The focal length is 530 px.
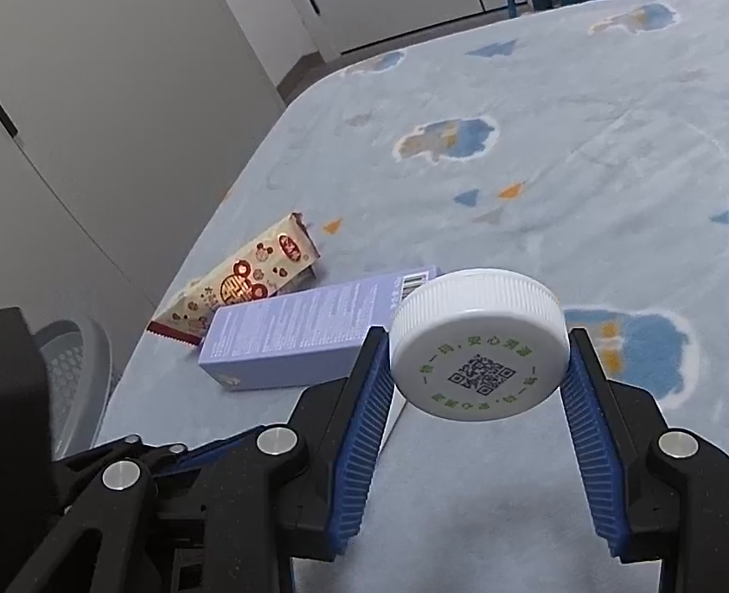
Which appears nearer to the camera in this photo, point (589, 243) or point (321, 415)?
point (321, 415)

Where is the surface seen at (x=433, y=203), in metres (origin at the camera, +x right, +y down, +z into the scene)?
(0.046, -0.062, 0.352)

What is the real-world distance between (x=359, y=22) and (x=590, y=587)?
79.89 inches

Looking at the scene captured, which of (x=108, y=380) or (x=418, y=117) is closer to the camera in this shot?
(x=108, y=380)

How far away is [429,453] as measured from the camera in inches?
9.38

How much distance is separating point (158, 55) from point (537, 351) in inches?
34.96

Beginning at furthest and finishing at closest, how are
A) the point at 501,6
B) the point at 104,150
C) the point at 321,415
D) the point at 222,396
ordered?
the point at 501,6, the point at 104,150, the point at 222,396, the point at 321,415

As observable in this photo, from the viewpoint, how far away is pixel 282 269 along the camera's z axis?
33.8 centimetres

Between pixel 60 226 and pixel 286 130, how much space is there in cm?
37.8

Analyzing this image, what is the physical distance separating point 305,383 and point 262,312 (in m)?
0.048

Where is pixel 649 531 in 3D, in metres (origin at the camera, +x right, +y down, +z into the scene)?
(0.037, 0.035, 0.062)

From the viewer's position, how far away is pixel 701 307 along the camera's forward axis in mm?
208

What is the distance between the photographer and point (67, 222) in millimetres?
672

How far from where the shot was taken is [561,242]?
0.275 metres

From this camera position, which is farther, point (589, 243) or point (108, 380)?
point (108, 380)

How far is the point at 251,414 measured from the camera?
12.11 inches

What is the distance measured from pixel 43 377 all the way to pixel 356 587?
0.522 ft

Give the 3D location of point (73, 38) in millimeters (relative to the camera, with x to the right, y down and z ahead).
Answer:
(-461, -351, 645)

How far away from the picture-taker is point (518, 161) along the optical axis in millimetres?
338

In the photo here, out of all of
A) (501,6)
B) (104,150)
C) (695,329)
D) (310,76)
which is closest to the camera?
(695,329)

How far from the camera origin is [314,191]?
435 millimetres

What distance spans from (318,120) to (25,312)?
1.554 ft

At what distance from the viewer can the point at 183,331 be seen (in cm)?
35.0
